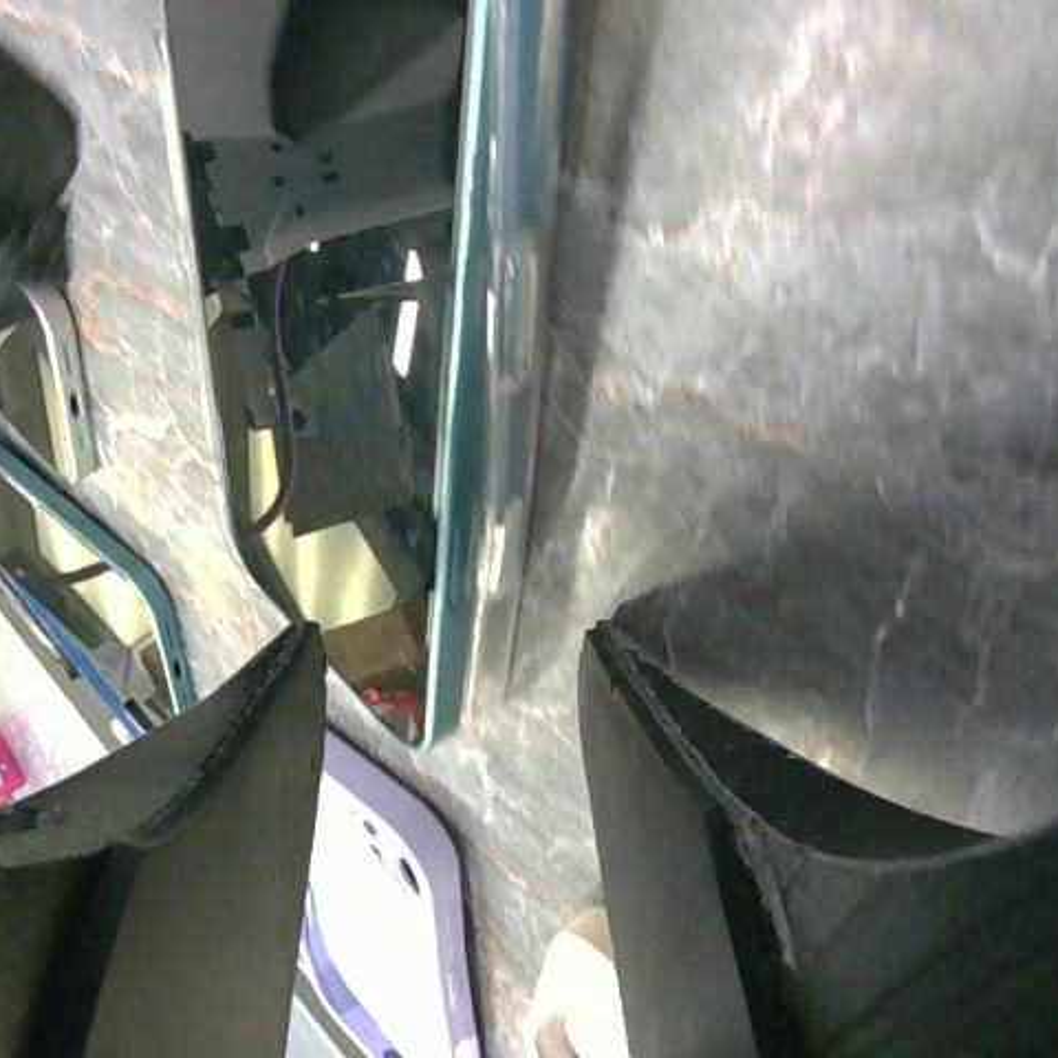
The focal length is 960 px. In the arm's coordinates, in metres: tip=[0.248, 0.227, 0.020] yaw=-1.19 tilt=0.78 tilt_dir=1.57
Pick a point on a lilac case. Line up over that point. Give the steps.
Lilac case: at (382, 926)
Where the gripper would land: (496, 608)
Error right in the picture ≈ -0.050 m
Error up in the picture ≈ -0.158 m
Picture right, in the arm's axes = (cos(yaw), sin(yaw)) = (cos(-1.19), sin(-1.19)) = (0.372, -0.928)
Picture up, in the arm's axes = (-sin(yaw), cos(yaw)) = (0.928, 0.372)
Move = error right × picture right + error up × picture up = -0.050 × (0.372, -0.928) + (-0.158) × (0.928, 0.372) = (-0.165, -0.012) m
New position = tip + move = (0.248, 0.227) + (-0.165, -0.012) = (0.083, 0.215) m
Length of the move = √((-0.165)² + (-0.012)²) = 0.165 m
Already lined up (within 0.02 m)? 0.165 ≥ 0.02, so no
